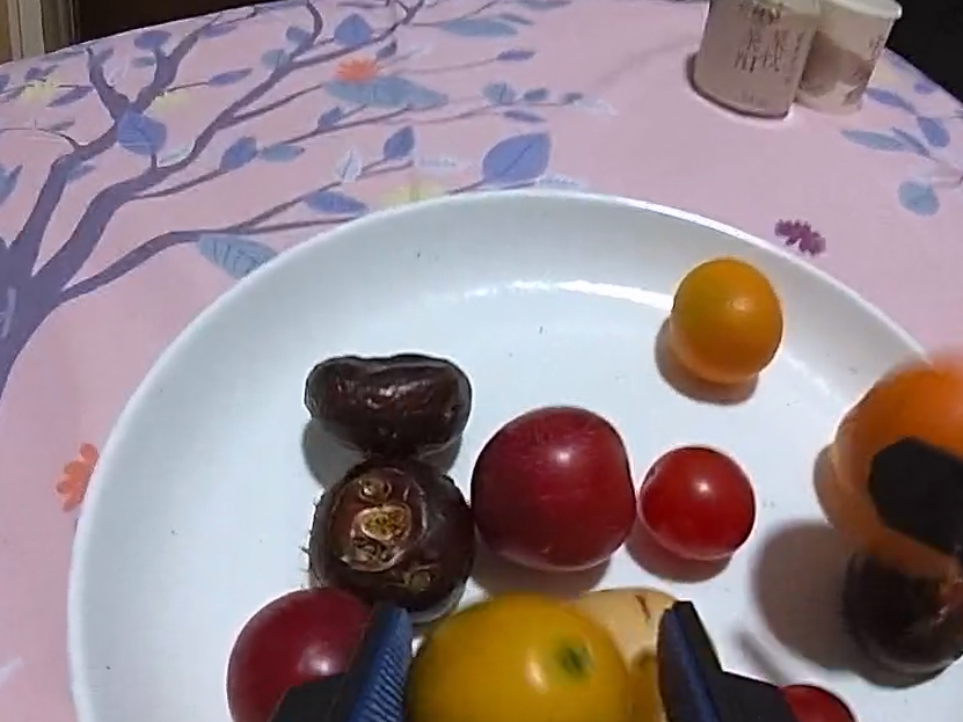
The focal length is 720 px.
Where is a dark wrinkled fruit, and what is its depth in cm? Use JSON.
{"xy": [410, 402], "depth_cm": 16.7}
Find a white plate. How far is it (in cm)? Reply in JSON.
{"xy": [545, 292], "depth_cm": 23.6}
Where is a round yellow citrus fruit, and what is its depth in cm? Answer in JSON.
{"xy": [519, 695], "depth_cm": 11.4}
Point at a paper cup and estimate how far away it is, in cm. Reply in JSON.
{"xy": [854, 15], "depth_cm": 34.3}
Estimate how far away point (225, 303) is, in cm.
18.4
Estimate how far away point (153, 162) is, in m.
0.293
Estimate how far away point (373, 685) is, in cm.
9.8
